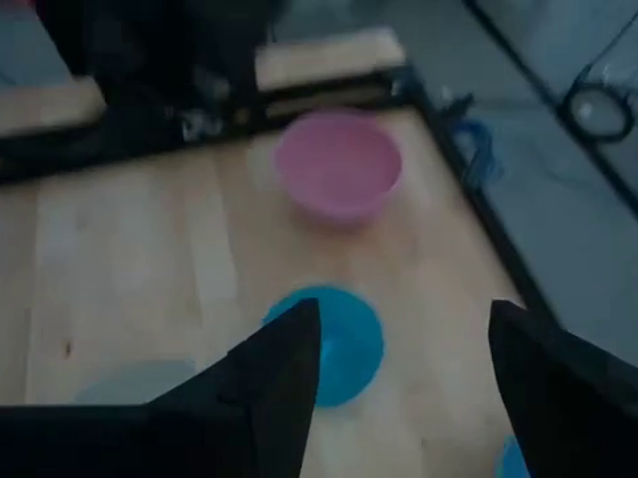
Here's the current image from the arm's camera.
Q: Which of pixel [592, 190] and pixel [407, 262] is at the greater distance from the camera?
A: Pixel [592, 190].
Q: Compare pixel [367, 275] with pixel [138, 433]: which one is closer to the camera?
A: Pixel [138, 433].
Q: Figure out whether pixel [553, 102] or pixel [407, 33] is nearer the camera.
A: Pixel [553, 102].
Q: Give an estimate of the distance between pixel [592, 190] and pixel [553, 102]. Report lengths in meters.
A: ~0.43 metres.
Q: From where this photo was taken, how far away is pixel [509, 44] in meters?
A: ~1.83 metres.
Q: How far is pixel [407, 262] located from pixel [407, 33] in meters?
A: ~1.70 metres.
